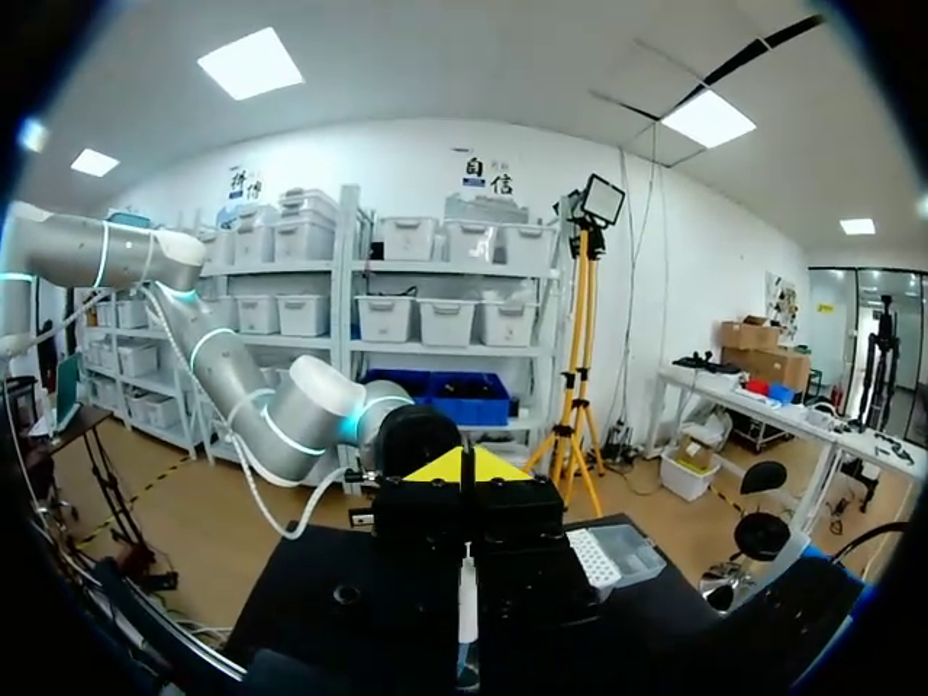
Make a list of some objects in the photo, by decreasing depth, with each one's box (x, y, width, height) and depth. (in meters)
- yellow tripod: [523, 226, 82, 292]; 1.952 m
- blue plastic bin: [429, 373, 80, 53]; 1.556 m
- white storage bin: [502, 225, 53, 45]; 1.554 m
- white storage bin: [445, 220, 54, 44]; 1.541 m
- white storage bin: [481, 302, 57, 45]; 1.532 m
- white storage bin: [277, 296, 54, 40]; 1.506 m
- cardboard box: [674, 434, 39, 39]; 1.502 m
- white storage bin: [236, 296, 44, 39]; 1.492 m
- white storage bin: [418, 299, 60, 48]; 1.476 m
- white storage bin: [378, 218, 60, 43]; 1.470 m
- white storage bin: [357, 296, 56, 46]; 1.469 m
- white storage bin: [660, 452, 59, 50]; 1.466 m
- white storage bin: [273, 212, 62, 50]; 1.464 m
- white storage bin: [203, 296, 36, 35]; 1.449 m
- white storage bin: [235, 226, 39, 41]; 1.393 m
- white storage bin: [200, 232, 36, 39]; 1.350 m

